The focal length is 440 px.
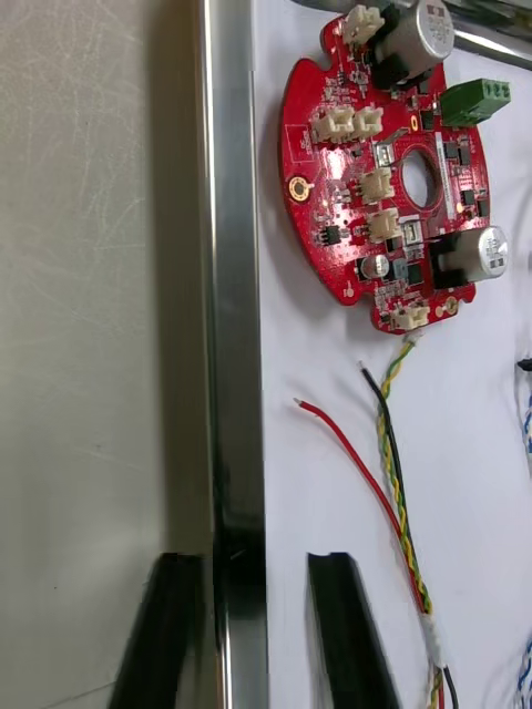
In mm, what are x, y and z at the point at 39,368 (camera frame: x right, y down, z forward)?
(-53, 3, 106)

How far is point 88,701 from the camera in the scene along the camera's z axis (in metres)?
0.12

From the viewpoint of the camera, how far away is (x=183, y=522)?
4.86 inches

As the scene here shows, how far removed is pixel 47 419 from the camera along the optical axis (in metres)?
0.11

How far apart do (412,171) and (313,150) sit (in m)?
0.05

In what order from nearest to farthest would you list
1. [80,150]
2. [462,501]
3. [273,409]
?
[80,150]
[273,409]
[462,501]

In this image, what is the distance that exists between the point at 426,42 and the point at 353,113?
0.03 meters

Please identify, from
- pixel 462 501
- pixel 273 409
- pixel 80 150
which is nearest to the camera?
pixel 80 150

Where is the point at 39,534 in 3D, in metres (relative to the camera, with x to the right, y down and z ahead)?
(-0.054, 0.045, 0.108)

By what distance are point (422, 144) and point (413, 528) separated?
133 millimetres

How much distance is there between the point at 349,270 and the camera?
12.4cm

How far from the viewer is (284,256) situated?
0.430 ft

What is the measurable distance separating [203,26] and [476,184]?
0.11 meters

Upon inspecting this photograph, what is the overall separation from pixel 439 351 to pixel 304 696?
0.13m

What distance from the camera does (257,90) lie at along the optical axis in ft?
0.41

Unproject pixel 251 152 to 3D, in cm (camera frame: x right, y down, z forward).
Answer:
(-0.1, -4.3, 9.3)

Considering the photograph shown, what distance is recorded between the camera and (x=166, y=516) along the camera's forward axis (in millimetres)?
121

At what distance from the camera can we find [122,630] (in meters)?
0.12

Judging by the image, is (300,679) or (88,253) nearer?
(88,253)

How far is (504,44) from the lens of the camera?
0.528 feet

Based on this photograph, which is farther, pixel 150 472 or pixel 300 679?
pixel 300 679

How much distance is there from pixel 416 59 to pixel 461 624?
201 mm

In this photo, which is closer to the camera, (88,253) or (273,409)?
(88,253)
